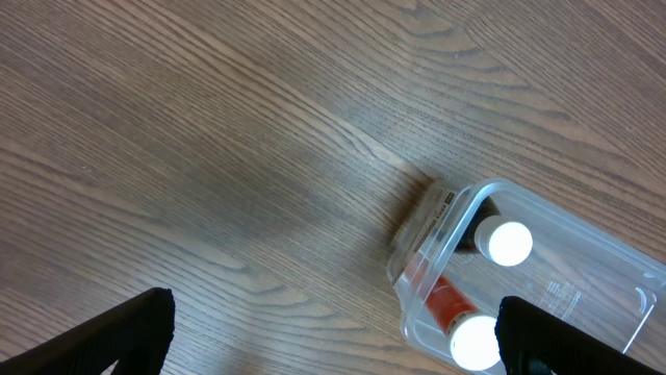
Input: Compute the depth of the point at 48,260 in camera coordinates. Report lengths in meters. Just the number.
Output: 0.295
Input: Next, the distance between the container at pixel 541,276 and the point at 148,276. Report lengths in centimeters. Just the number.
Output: 38.9
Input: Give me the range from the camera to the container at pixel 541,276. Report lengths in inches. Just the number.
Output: 13.8
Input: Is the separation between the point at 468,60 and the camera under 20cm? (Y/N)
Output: N
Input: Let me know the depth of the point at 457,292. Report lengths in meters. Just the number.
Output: 0.231
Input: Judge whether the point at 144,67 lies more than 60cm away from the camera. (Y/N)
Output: N
